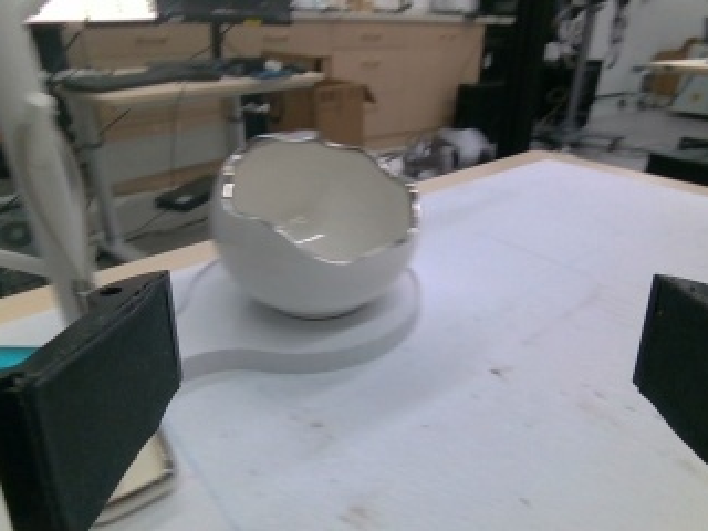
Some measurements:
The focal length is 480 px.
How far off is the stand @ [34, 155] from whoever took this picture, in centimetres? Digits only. 19.7
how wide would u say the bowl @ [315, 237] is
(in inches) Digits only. 4.9
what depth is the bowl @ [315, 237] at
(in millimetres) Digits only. 357
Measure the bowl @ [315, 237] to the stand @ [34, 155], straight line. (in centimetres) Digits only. 19.1
